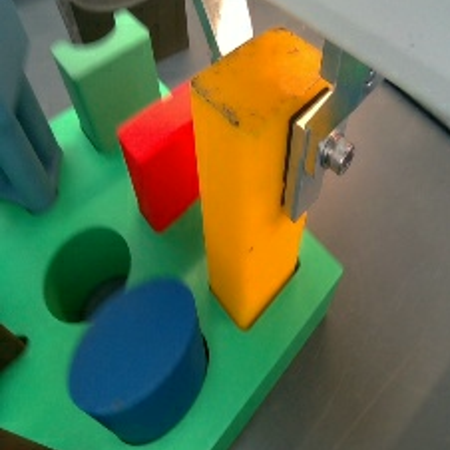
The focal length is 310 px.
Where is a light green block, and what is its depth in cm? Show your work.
Pixel: (104, 76)
Edge pixels: (69, 99), (154, 65)
Span in pixels = √((154 − 69)² + (99 − 65)²) = 92 px
Actual span ≈ 6.0 cm
Depth = focal length × actual span / span in pixels = 310 × 6.0 / 92 = 20.2 cm
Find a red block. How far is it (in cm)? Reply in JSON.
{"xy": [156, 156], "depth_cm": 16.2}
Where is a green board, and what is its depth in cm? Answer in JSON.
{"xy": [301, 325], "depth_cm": 18.2}
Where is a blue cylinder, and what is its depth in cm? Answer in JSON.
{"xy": [140, 355], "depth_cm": 11.7}
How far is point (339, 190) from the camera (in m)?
0.291
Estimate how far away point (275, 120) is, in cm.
10.6
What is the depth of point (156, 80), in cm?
22.8
